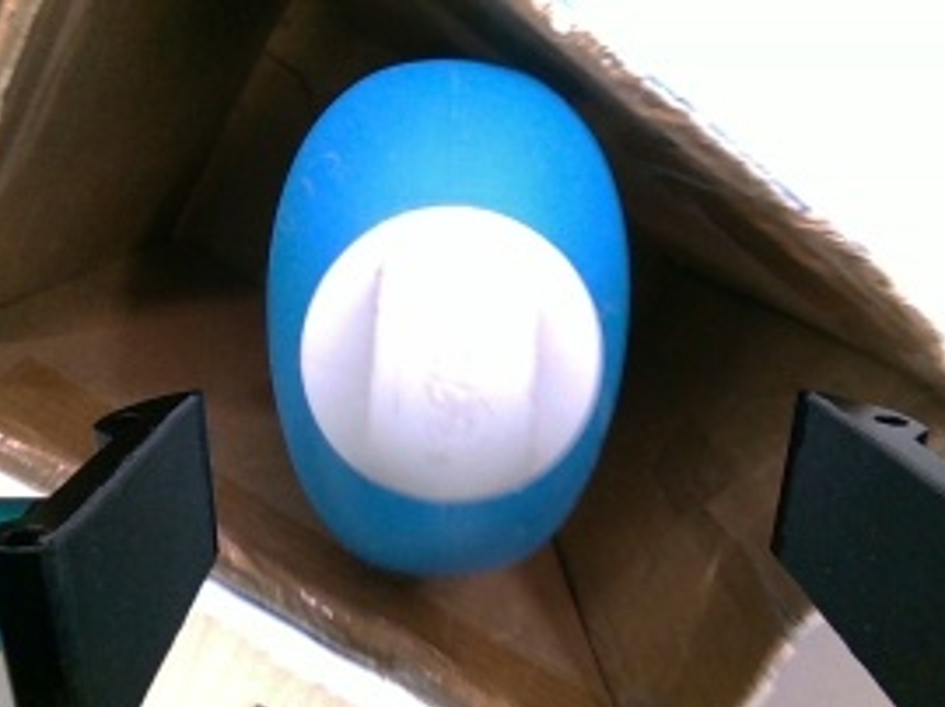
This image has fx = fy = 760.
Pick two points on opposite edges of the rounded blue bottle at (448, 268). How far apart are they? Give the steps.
True span ≈ 7.4 cm
Edge pixels: (448, 61), (448, 572)
Span in pixels = 572 − 61 = 511 px
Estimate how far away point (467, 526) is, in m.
0.107
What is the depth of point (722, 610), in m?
0.142
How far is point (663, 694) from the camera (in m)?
0.144
